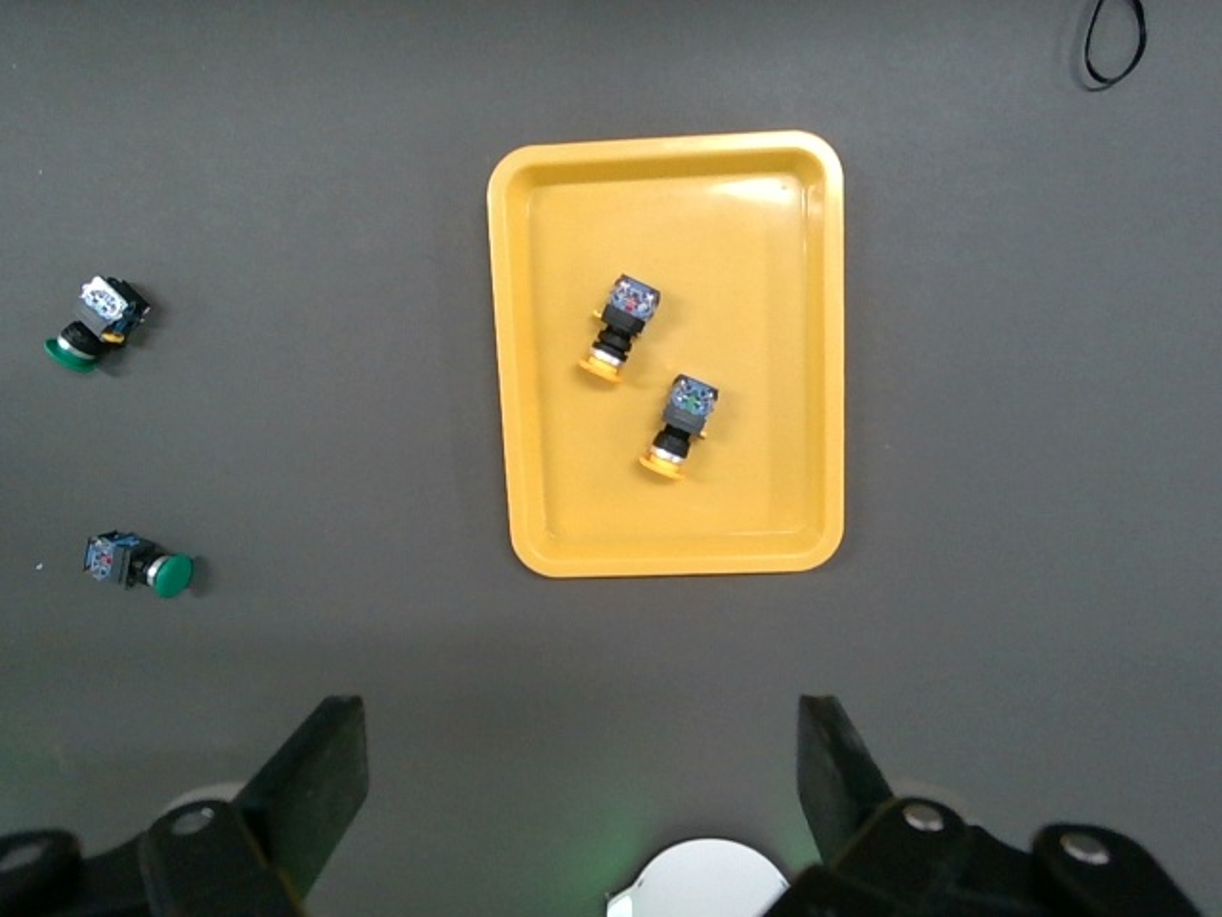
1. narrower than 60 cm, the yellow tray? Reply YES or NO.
YES.
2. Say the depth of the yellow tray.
57.2 cm.
